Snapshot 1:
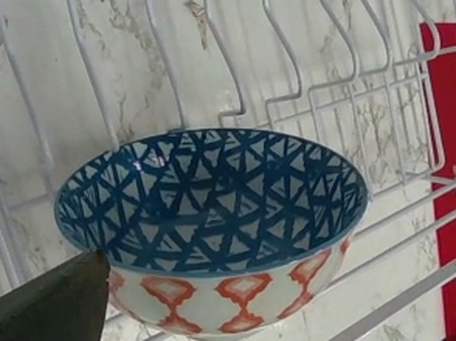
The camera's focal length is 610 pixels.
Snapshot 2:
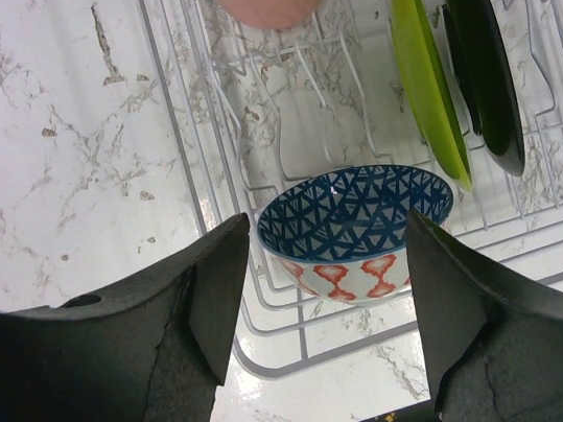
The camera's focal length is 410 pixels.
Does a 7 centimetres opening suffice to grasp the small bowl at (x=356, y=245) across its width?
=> no
